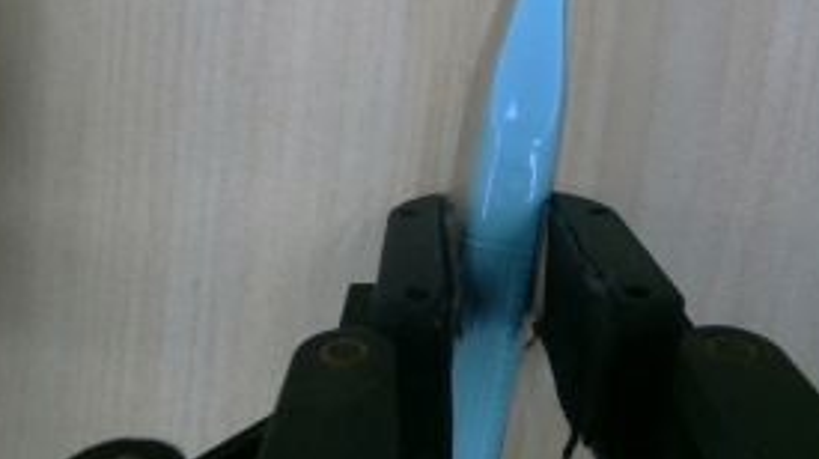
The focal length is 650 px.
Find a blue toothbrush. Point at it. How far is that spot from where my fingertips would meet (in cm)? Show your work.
Where the fingertips would meet: pixel (502, 245), depth ≈ 11.4 cm
Blue toothbrush: pixel (516, 144), depth ≈ 8.8 cm
Forward = object depth − fingertip depth = 8.8 − 11.4 = -2.6 cm
Right of the fingertips ≈ 0.0 cm
Down from the fingertips ≈ -1.5 cm
Total distance = √(forward² + right² + down²) = √((-2.6)² + 0.0² + (-1.5)²) = 3.0 cm
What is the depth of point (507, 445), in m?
0.114
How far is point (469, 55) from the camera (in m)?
0.107
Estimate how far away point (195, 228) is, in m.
0.110
